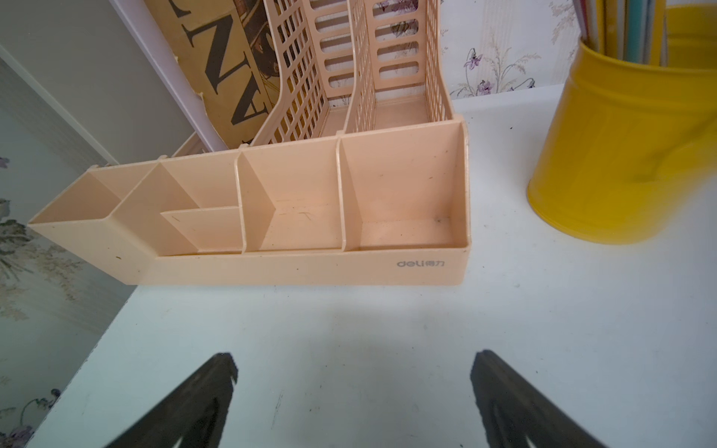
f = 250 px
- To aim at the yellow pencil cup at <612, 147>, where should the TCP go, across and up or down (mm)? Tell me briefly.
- 153 mm right and 58 mm up, roughly.
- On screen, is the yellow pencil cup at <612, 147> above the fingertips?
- Yep.
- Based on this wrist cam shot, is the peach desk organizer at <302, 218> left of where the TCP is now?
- yep
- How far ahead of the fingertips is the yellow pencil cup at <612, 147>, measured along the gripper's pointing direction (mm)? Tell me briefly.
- Close to 88 mm.
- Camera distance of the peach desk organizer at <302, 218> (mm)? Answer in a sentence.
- The camera is 223 mm from the peach desk organizer at <302, 218>.
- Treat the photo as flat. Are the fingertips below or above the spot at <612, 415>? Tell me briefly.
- In the photo, the fingertips are above the spot at <612, 415>.
